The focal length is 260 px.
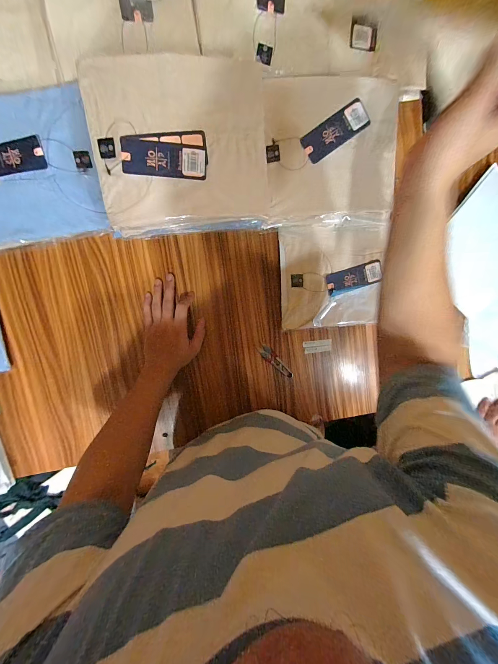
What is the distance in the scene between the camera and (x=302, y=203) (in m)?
0.46

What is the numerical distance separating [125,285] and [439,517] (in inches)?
21.58

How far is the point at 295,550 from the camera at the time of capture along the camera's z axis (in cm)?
18.1

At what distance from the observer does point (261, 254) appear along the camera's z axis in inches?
21.14

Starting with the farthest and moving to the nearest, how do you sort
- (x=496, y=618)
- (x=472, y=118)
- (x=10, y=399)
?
1. (x=10, y=399)
2. (x=472, y=118)
3. (x=496, y=618)

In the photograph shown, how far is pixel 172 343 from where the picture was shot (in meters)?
0.50

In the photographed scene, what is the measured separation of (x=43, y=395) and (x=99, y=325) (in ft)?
0.58

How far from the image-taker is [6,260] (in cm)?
47.8

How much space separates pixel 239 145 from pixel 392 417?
42.3cm

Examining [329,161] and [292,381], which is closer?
[329,161]

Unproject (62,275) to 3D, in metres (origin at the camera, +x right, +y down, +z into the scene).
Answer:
(-0.354, -0.107, 0.498)

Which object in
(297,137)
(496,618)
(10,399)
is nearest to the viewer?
(496,618)

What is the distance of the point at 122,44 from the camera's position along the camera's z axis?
0.39m

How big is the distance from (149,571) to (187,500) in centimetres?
8.0

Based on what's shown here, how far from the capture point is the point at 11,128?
0.39m

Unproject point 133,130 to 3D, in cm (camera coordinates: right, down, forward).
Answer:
(-16.0, -28.0, 36.4)

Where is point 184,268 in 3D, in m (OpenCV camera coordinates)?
(-0.129, -0.125, 0.521)

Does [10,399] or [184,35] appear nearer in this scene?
[184,35]

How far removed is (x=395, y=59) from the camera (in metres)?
0.47

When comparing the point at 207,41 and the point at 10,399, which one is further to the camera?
the point at 10,399

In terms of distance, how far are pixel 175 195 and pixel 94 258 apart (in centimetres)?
22.2

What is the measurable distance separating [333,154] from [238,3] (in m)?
0.26

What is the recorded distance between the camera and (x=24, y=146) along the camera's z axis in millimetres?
400
